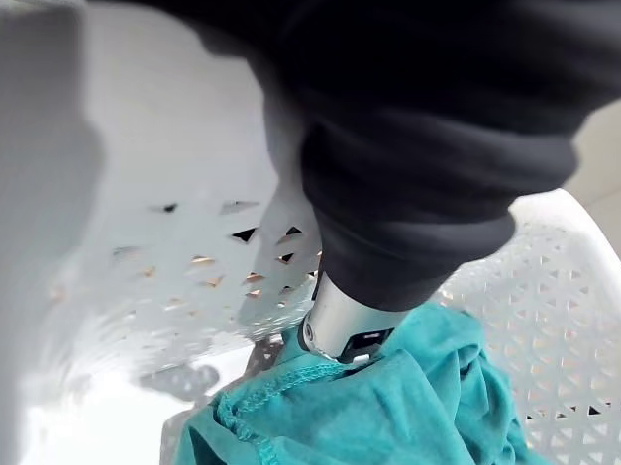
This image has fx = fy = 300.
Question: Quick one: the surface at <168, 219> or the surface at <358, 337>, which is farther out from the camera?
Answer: The surface at <358, 337>.

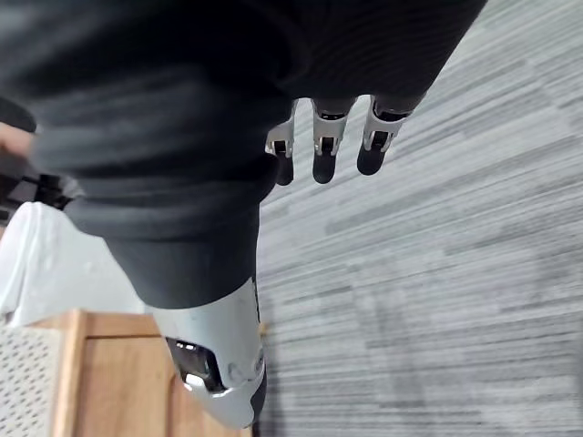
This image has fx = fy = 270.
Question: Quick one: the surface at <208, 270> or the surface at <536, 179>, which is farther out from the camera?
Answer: The surface at <536, 179>.

